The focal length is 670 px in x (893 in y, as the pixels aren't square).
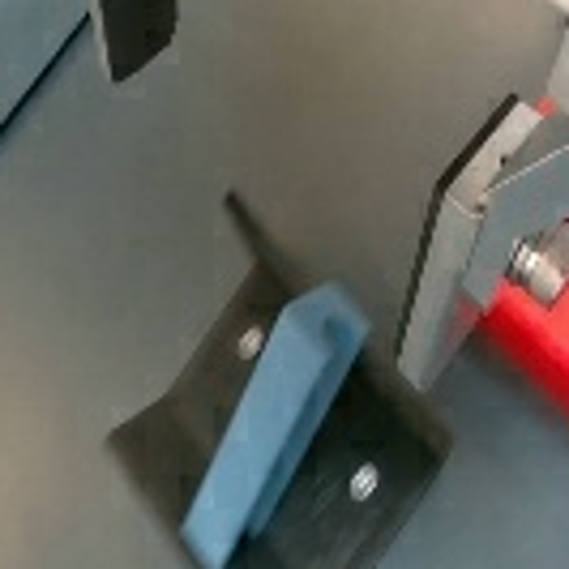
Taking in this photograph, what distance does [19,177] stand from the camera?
1.299ft

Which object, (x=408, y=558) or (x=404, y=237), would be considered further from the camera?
(x=404, y=237)

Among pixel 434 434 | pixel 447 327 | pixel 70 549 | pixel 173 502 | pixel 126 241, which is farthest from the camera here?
pixel 126 241

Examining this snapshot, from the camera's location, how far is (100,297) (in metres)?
0.370

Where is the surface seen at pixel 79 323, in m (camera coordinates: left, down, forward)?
(0.116, 0.016, 0.369)

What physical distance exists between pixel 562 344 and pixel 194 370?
0.567ft

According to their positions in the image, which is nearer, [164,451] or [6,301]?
[164,451]

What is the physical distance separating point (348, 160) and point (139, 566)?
0.635 ft

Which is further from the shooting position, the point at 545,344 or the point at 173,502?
the point at 173,502

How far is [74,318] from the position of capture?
0.370 m

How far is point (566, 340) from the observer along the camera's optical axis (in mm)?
275

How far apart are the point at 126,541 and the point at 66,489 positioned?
41mm

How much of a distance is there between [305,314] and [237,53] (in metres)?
0.176

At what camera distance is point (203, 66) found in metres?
0.389

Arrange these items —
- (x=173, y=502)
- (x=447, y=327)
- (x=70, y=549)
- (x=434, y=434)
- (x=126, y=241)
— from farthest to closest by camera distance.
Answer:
1. (x=126, y=241)
2. (x=70, y=549)
3. (x=173, y=502)
4. (x=434, y=434)
5. (x=447, y=327)

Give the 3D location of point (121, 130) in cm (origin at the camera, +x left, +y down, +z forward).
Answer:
(9.6, -6.8, 39.0)

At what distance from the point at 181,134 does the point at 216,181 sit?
3.1 cm

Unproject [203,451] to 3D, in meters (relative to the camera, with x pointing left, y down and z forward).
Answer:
(0.041, 0.063, 0.333)

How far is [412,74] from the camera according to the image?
1.198ft

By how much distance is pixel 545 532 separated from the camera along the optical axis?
0.308 m

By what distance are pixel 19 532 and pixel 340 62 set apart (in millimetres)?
261

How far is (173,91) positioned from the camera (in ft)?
1.277

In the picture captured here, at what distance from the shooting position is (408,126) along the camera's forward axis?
14.16 inches
